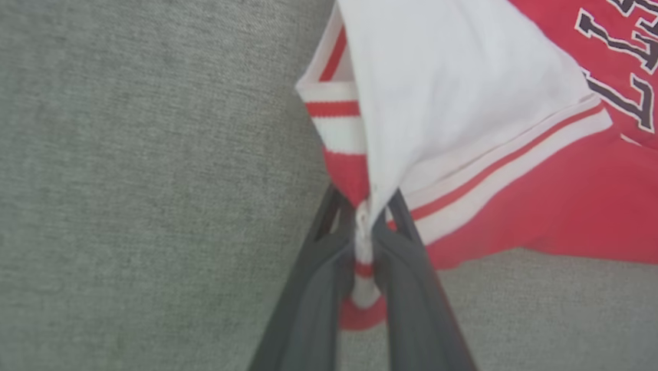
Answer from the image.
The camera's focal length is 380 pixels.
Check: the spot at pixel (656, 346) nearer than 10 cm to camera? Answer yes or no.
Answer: no
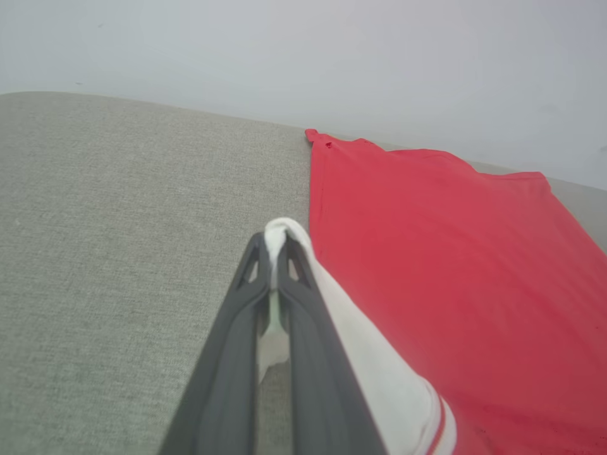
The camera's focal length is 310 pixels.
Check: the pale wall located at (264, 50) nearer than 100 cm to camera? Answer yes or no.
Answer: yes
